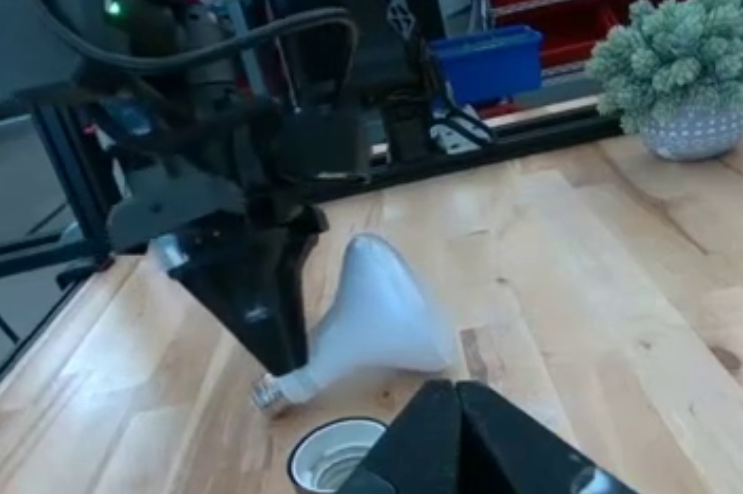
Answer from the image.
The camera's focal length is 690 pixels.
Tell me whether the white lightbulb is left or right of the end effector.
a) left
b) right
a
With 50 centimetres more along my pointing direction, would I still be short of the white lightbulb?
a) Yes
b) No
b
